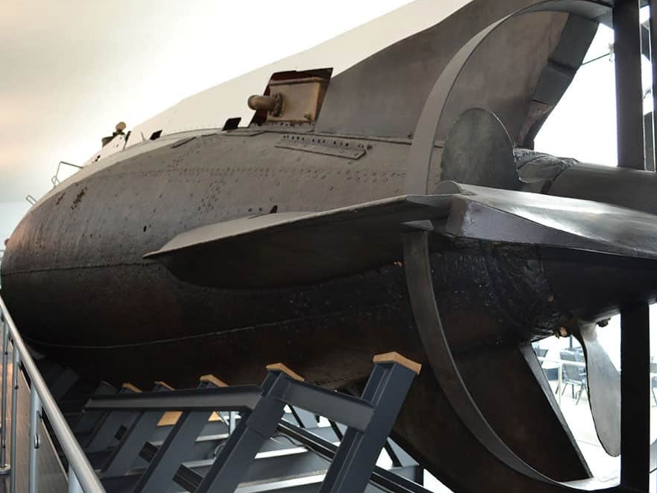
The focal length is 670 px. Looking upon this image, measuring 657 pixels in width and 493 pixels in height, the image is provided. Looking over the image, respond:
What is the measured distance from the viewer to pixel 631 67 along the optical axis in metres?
2.60

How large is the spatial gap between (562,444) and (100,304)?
9.34ft

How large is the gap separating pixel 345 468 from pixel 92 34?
26.2 feet

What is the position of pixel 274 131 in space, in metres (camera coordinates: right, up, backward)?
(-0.31, 0.66, -3.88)

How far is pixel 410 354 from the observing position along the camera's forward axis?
2941 mm

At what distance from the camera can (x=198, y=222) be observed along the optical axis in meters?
3.65

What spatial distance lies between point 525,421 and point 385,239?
3.72 feet

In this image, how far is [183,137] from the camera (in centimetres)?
462

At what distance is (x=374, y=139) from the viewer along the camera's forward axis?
128 inches

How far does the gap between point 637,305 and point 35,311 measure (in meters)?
4.26

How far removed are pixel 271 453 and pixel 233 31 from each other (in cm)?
580

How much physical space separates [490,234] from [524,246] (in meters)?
0.95

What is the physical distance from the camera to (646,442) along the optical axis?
249 cm

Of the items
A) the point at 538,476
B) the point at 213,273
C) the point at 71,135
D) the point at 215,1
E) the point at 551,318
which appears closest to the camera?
the point at 538,476

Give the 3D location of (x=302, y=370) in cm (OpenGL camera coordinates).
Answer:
(-13, -62, -339)

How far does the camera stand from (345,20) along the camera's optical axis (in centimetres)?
823

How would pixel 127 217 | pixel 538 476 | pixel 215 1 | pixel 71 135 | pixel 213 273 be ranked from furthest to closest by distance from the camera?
1. pixel 71 135
2. pixel 215 1
3. pixel 127 217
4. pixel 213 273
5. pixel 538 476

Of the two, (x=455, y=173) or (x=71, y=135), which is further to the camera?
(x=71, y=135)

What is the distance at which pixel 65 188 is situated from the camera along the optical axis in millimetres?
5273

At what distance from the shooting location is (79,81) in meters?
10.4

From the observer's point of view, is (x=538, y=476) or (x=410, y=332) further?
(x=410, y=332)

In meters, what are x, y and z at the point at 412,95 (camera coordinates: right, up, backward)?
(0.40, 0.71, -3.17)

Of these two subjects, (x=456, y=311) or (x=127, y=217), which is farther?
(x=127, y=217)
